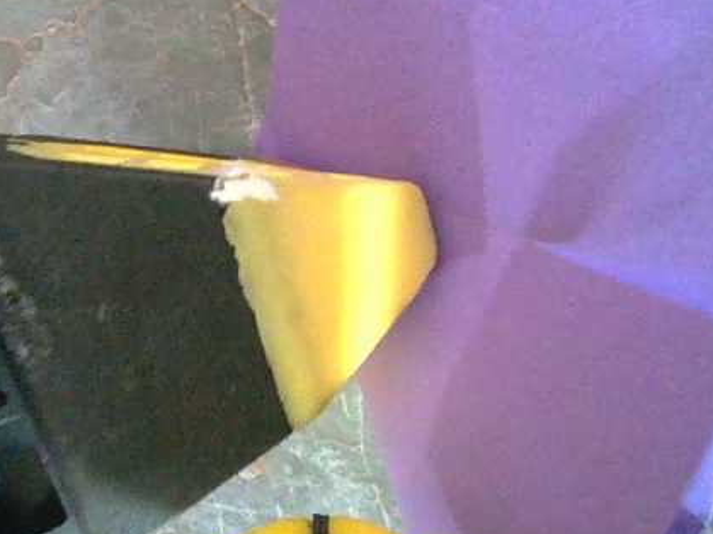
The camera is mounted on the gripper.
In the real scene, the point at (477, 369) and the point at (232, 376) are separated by 5 cm, point to point.
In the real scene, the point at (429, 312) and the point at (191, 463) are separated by 5 cm, point to point.
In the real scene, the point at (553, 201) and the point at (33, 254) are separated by 7 cm, point to point.
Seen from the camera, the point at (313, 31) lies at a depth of 12 cm.
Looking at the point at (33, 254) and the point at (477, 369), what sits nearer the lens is the point at (33, 254).
